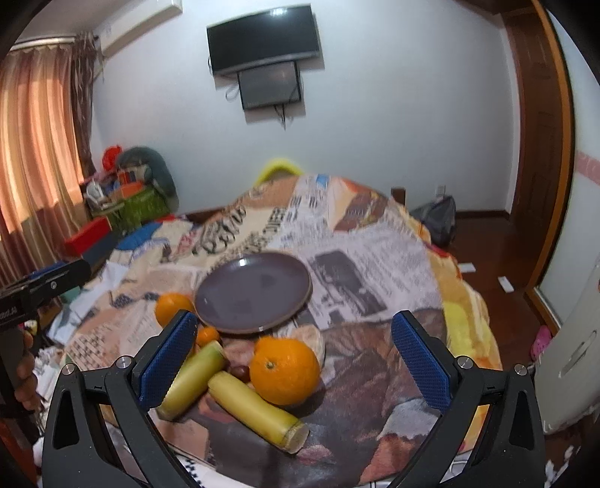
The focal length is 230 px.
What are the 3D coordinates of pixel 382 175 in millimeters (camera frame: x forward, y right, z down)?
(1557, 653, -537)

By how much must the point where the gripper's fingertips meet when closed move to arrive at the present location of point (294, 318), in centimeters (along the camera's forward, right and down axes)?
(18.5, 0.1, 6.0)

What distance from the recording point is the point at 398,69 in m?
1.112

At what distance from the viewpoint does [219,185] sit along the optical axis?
168.5 cm

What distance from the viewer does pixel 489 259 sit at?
1.186 meters

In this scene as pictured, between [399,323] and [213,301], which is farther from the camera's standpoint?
[213,301]

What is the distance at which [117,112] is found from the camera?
133.7 cm

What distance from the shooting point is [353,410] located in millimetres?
191

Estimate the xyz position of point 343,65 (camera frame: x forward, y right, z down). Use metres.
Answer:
(1.158, 0.332, -1.217)

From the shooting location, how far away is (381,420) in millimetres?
178

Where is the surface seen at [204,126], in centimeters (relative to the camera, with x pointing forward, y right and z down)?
(144.8, -65.1, -89.9)

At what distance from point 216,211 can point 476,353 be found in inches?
45.07

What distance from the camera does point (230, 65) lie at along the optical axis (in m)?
1.134

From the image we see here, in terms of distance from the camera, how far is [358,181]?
159.8 centimetres

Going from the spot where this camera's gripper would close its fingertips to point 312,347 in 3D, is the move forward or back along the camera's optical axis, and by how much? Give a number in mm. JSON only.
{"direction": "forward", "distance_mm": 122}

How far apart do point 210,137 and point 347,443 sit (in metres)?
1.794

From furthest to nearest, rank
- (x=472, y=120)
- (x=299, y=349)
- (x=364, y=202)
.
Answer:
(x=472, y=120), (x=364, y=202), (x=299, y=349)

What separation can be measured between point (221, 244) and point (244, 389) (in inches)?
17.16

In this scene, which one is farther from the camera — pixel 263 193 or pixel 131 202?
pixel 131 202

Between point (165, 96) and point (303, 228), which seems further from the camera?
point (165, 96)

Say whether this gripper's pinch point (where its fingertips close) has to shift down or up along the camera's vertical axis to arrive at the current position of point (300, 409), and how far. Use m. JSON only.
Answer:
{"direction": "down", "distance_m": 0.127}

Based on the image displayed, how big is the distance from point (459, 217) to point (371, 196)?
1515mm

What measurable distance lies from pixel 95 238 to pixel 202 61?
1384 mm

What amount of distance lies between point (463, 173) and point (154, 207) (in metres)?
2.500

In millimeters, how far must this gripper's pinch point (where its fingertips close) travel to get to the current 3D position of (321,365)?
147

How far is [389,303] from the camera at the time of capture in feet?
1.080

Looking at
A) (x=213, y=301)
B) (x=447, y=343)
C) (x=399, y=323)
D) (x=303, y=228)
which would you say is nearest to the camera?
(x=399, y=323)
